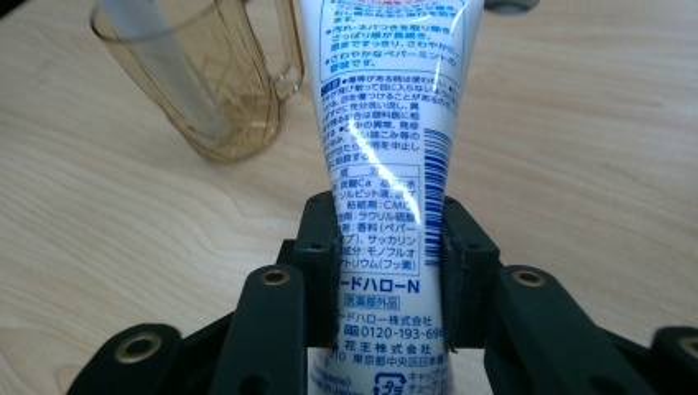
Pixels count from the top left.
<question>Find a white tube and give the pixel. (Use missing if it's out of view.)</question>
<answer>379,140</answer>
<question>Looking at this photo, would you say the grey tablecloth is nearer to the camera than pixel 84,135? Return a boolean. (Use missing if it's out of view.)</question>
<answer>missing</answer>
